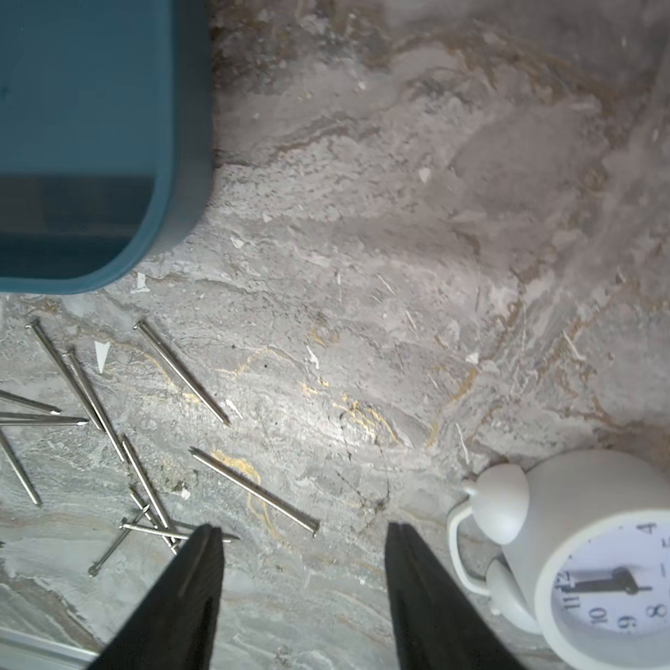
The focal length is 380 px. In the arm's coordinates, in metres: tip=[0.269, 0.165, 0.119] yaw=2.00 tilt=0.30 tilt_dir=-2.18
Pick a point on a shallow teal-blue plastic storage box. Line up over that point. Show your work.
Shallow teal-blue plastic storage box: at (3, 131)
Spot straight below the gripper: (347, 390)
Gap right in the image ≈ -0.182 m
Gap up in the image ≈ 0.123 m
Image right, in the arm's axes = (cos(yaw), sin(yaw)) = (cos(2.00), sin(2.00)) = (-0.416, 0.909)
Image up, in the arm's axes = (-sin(yaw), cos(yaw)) = (-0.909, -0.416)
Move = gap right × image right + gap up × image up = -0.182 × (-0.416, 0.909) + 0.123 × (-0.909, -0.416) = (-0.036, -0.217) m
New position = tip + move = (0.269, 0.165) + (-0.036, -0.217) = (0.233, -0.052) m
Length of the move = √((-0.036)² + (-0.217)²) = 0.220 m
Already lined up (within 0.02 m)? 0.220 ≥ 0.02, so no
